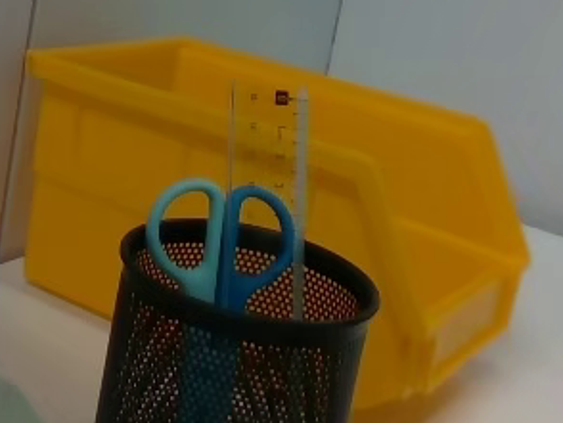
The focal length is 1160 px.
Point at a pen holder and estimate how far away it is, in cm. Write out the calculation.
Pixel: (223, 406)
Edge pixels: (106, 360), (352, 397)
Size in the image = √((352 − 106)² + (397 − 360)²) = 249 px
Real size ≈ 7.6 cm
Distance from the camera = focal length × real size / size in the image = 1160 × 7.6 / 249 = 35.4 cm
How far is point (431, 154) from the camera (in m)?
0.585
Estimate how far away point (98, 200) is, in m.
0.553
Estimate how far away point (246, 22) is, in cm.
79.6
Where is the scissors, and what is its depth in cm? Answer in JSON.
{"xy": [213, 282], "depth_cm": 38.6}
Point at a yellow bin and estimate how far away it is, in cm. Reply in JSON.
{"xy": [410, 196], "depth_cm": 59.3}
